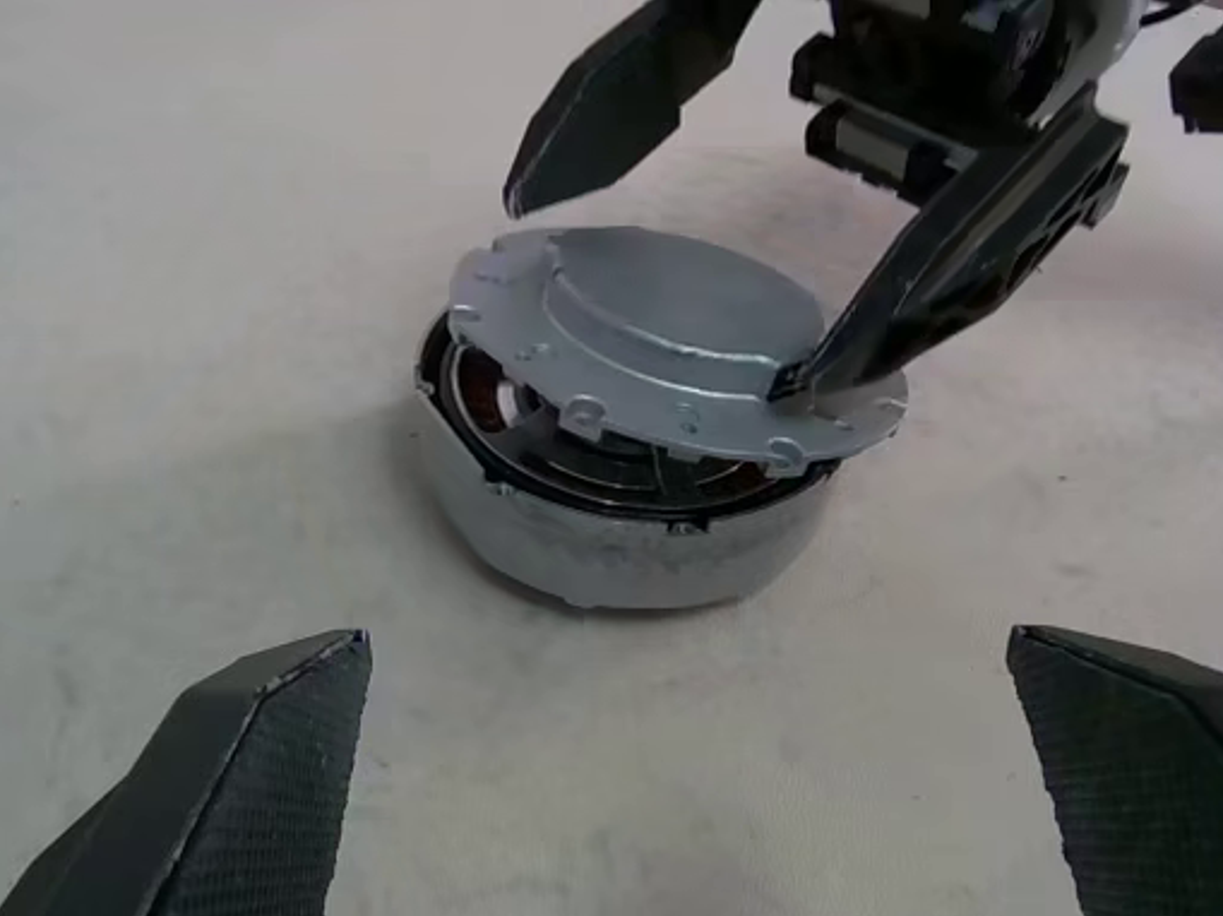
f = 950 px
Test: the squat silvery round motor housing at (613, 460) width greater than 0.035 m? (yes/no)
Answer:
Yes.
